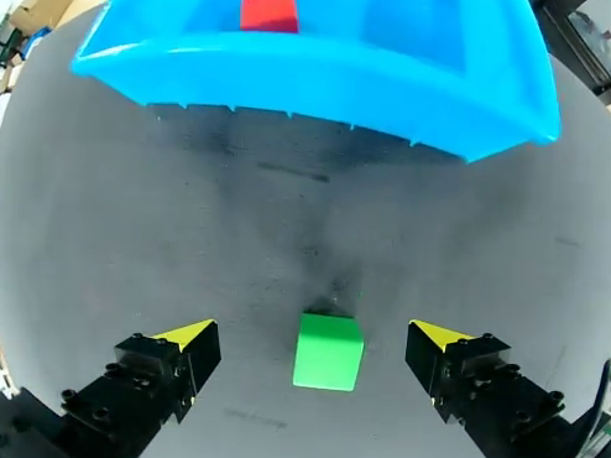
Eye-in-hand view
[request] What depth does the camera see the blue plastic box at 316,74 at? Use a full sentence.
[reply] The camera is separated from the blue plastic box at 316,74 by 8.3 centimetres.
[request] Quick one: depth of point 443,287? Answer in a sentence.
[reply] The distance between the camera and point 443,287 comes out to 12.8 centimetres.
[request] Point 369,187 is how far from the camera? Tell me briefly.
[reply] The distance between the lens and point 369,187 is 13.0 centimetres.
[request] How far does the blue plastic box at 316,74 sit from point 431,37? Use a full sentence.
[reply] The vector from point 431,37 to the blue plastic box at 316,74 has a length of 11.1 centimetres.
